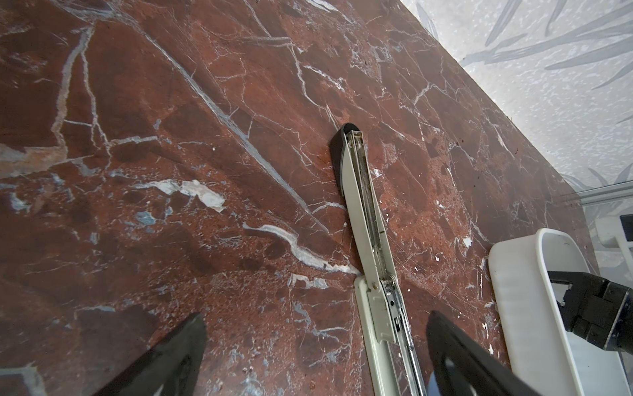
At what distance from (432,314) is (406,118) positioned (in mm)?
288

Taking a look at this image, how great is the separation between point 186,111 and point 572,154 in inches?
36.03

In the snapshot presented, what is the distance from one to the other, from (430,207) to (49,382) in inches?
13.56

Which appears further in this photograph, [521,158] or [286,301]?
[521,158]

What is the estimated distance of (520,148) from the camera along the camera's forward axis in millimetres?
525

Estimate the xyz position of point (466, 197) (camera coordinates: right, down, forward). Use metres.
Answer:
(0.232, -0.001, 0.347)

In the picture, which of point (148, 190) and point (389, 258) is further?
point (389, 258)

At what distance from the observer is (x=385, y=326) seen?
0.604 feet

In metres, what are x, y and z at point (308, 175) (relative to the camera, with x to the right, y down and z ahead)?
(-0.008, -0.020, 0.214)

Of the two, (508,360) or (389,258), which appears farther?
(508,360)

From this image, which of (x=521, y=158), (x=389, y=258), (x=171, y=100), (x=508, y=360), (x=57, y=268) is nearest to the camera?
(x=57, y=268)

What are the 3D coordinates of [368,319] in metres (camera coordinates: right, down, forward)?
(0.046, 0.099, 0.196)

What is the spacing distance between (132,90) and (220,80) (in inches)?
2.53

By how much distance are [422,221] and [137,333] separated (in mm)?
282

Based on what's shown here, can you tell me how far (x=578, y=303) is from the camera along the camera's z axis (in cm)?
25.9

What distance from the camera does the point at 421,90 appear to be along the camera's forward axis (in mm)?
366

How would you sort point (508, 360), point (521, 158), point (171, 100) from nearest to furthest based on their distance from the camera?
point (171, 100), point (508, 360), point (521, 158)

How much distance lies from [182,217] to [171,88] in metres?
0.096

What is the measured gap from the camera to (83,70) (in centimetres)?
14.8

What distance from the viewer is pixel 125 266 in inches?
5.23

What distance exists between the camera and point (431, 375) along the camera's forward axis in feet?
0.736

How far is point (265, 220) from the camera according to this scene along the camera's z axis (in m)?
0.182

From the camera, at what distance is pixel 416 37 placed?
41.0cm
